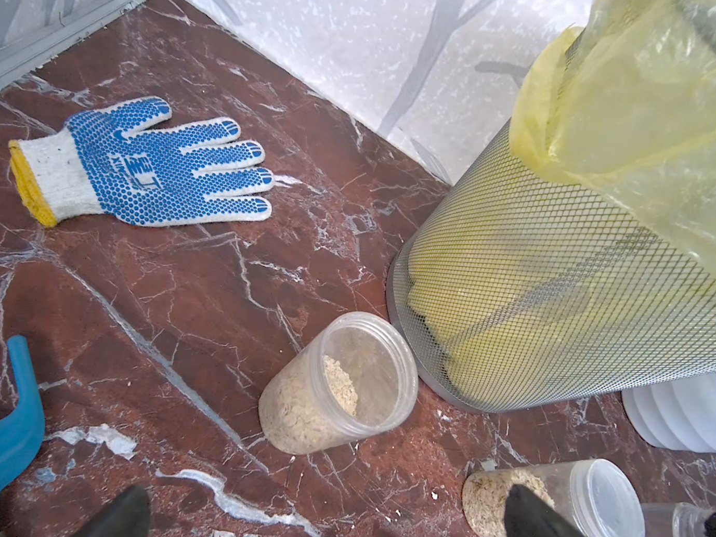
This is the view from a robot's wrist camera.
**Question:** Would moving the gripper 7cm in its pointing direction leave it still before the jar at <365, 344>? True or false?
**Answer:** true

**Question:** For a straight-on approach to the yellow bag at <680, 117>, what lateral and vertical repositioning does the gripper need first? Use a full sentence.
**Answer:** Relative to where the gripper currently aims, the yellow bag at <680, 117> lies 14.3cm right and 8.8cm up.

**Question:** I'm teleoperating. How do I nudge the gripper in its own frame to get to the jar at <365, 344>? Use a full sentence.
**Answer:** The TCP reaches the jar at <365, 344> after a tool-frame translation of 2.1cm right, 2.6cm down and 11.6cm forward.

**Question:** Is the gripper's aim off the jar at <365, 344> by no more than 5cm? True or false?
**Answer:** true

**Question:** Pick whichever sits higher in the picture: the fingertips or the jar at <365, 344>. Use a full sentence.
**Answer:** The jar at <365, 344> is higher in the picture.

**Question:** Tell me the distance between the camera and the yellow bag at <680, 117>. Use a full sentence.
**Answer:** In camera coordinates, the yellow bag at <680, 117> has a depth of 14.2cm.

